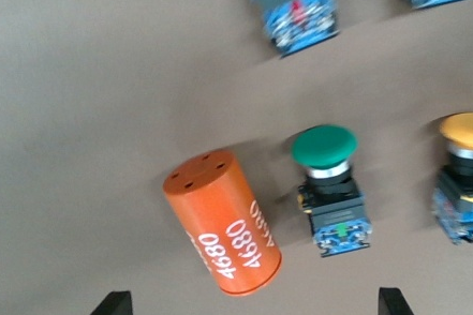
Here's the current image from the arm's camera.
the green-capped button @ (322, 147) separation from fingertips: 10.0 centimetres
Euclidean distance to the orange cylinder @ (208, 193) from fingertips: 7.5 centimetres
